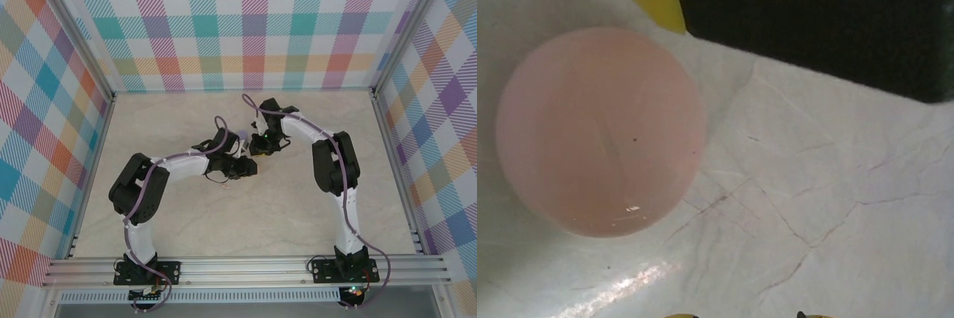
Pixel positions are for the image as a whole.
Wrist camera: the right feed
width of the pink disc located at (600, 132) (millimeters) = 57
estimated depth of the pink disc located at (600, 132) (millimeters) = 112
